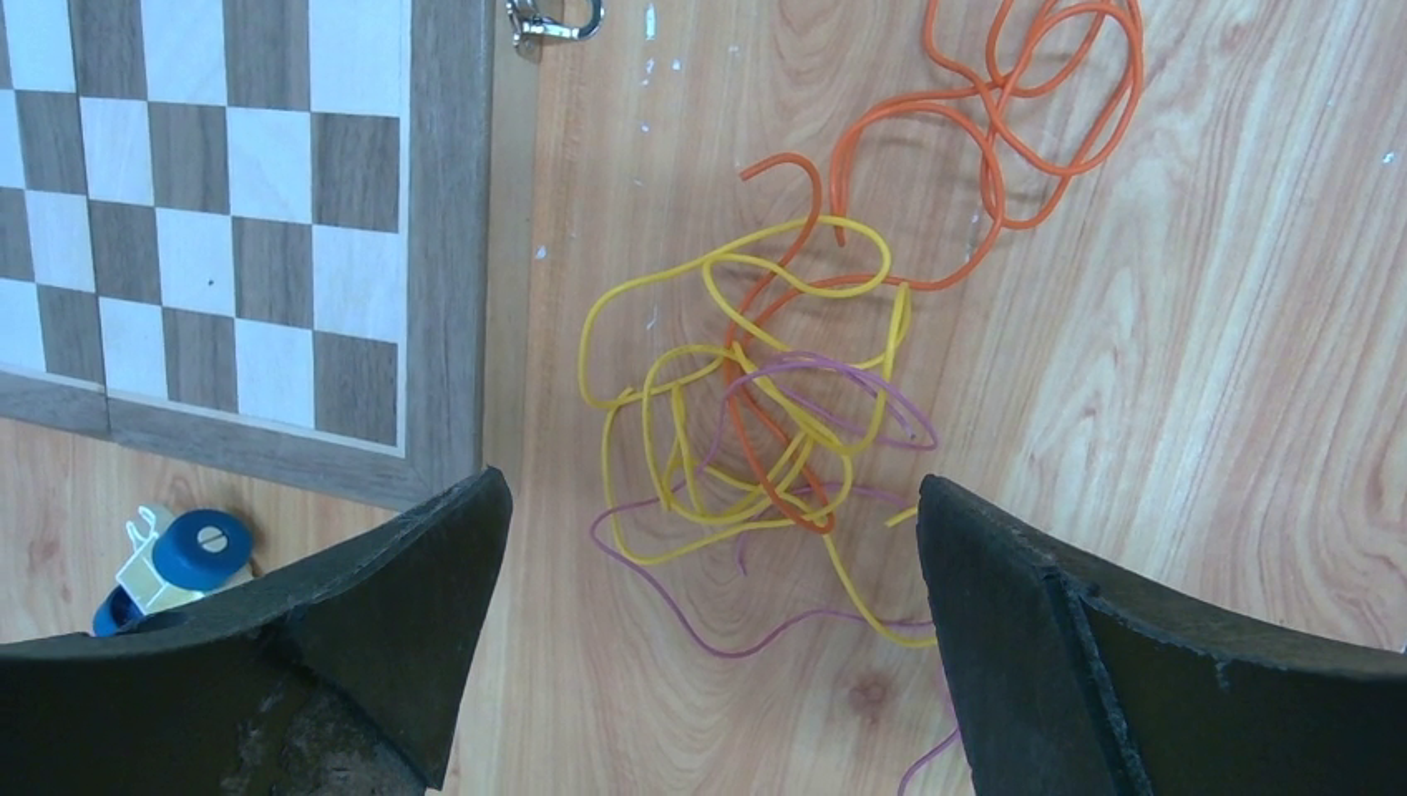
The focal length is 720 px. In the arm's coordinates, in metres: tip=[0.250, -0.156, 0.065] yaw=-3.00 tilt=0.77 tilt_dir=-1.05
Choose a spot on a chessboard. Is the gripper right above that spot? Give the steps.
Chessboard: at (241, 299)
Spot straight below the gripper: (776, 434)
Error right in the picture ≈ -0.161 m
Error up in the picture ≈ 0.034 m
Picture right, in the arm's axes = (cos(yaw), sin(yaw)) = (cos(-3.00), sin(-3.00)) = (-0.990, -0.141)
Picture up, in the arm's axes = (-sin(yaw), cos(yaw)) = (0.141, -0.990)
Move = error right × picture right + error up × picture up = -0.161 × (-0.990, -0.141) + 0.034 × (0.141, -0.990) = (0.164, -0.011) m
Target = tip + move = (0.250, -0.156) + (0.164, -0.011) = (0.414, -0.167) m
Length of the move = √(0.164² + (-0.011)²) = 0.164 m
Lined up (within 0.02 m)? 0.164 ≥ 0.02, so no
